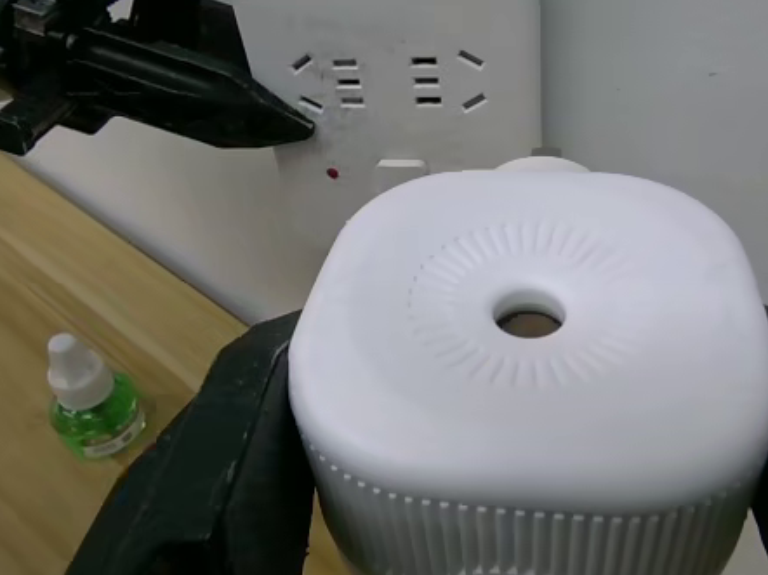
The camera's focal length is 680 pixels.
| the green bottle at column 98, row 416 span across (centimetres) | 4 |
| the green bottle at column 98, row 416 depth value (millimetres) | 352 |
